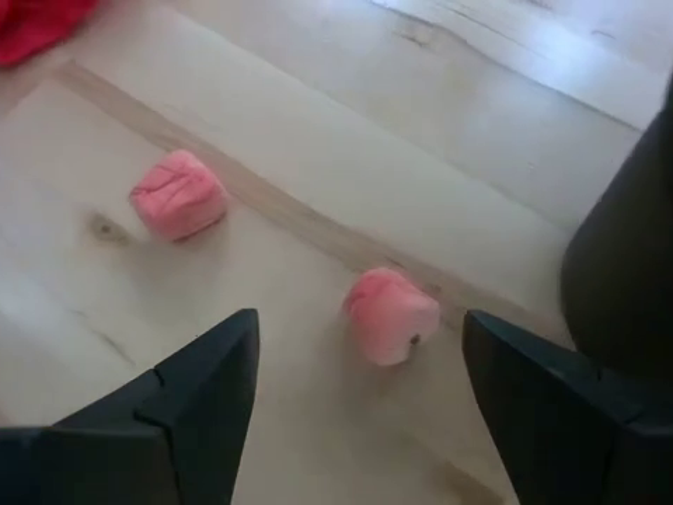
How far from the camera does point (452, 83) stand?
0.18 m

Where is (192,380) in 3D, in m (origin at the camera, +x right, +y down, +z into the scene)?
(-0.022, 0.020, 0.070)

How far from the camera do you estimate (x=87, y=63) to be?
0.18 m

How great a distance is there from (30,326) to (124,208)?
1.92 inches

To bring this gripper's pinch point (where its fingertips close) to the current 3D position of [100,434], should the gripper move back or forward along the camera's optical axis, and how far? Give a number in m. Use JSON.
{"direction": "back", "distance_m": 0.066}

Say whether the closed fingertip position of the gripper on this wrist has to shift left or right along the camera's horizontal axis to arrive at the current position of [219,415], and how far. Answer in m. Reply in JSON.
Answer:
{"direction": "left", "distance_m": 0.029}

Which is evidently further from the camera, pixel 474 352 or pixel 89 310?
pixel 89 310

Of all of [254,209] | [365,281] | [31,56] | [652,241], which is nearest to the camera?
[652,241]

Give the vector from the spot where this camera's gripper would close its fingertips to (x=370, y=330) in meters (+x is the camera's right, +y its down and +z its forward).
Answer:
(0.001, 0.004, 0.019)

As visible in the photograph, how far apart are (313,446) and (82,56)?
6.91 inches

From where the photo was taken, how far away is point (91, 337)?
0.15m

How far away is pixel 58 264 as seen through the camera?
0.15 meters

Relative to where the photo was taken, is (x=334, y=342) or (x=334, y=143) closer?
(x=334, y=342)

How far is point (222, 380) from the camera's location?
77mm

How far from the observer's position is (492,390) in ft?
0.31

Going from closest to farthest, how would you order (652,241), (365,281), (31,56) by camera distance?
(652,241), (365,281), (31,56)

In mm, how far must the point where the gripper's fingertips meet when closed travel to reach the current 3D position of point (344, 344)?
40

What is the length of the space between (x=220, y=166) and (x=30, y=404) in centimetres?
9.9

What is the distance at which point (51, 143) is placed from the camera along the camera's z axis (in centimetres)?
17.0

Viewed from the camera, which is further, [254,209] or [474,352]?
[254,209]

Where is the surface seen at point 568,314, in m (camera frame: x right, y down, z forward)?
(0.075, 0.020, 0.148)

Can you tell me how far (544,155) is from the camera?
0.564 feet

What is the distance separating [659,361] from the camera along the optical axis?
104 mm

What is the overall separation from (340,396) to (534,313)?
0.228 ft

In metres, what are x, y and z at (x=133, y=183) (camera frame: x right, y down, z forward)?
(-0.074, -0.025, 0.165)

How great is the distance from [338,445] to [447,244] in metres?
0.07

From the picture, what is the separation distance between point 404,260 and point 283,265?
41 millimetres
